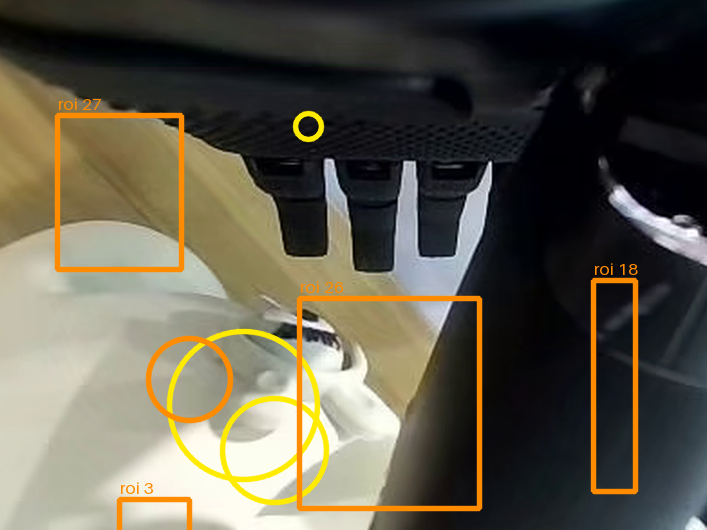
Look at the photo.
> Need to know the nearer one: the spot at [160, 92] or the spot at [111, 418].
spot at [160, 92]
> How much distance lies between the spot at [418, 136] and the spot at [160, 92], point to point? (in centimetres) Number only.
3.3
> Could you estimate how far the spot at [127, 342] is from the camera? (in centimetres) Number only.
17.4
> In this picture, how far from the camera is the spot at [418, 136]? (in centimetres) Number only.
7.8
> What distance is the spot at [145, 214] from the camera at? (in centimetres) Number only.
28.7
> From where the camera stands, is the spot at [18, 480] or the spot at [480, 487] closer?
spot at [480, 487]
